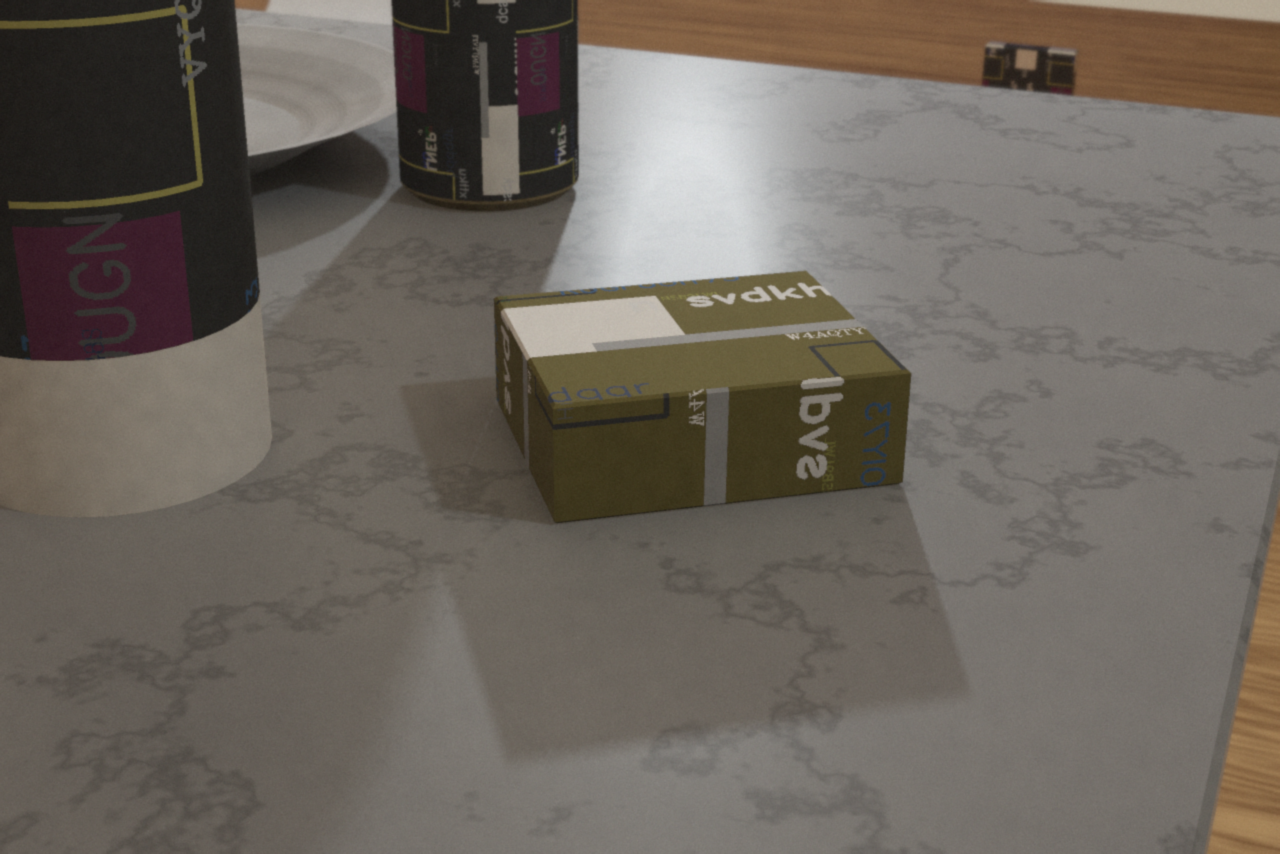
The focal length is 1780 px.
**Pick the farther one: pixel x=265, y=292 or the box near x=696, y=394.
A) the box near x=696, y=394
B) pixel x=265, y=292**
B)

**Pick the farther one: pixel x=957, y=295 or pixel x=796, y=495.
A) pixel x=957, y=295
B) pixel x=796, y=495**
A)

**Pick the farther one: pixel x=255, y=135 or pixel x=577, y=334.
A) pixel x=255, y=135
B) pixel x=577, y=334**
A)

**Pixel x=167, y=72 is how far from the camera?
A) 39.0 centimetres
B) 22.4 centimetres**
A)

**26 centimetres — is pixel x=276, y=693 closer than that to the camera?
A) No
B) Yes**
A)

**how far between pixel x=796, y=495 and the box near x=696, y=394
A) 11.5 centimetres
B) 4.0 centimetres
C) 19.5 centimetres
D) 6.8 centimetres**
B)

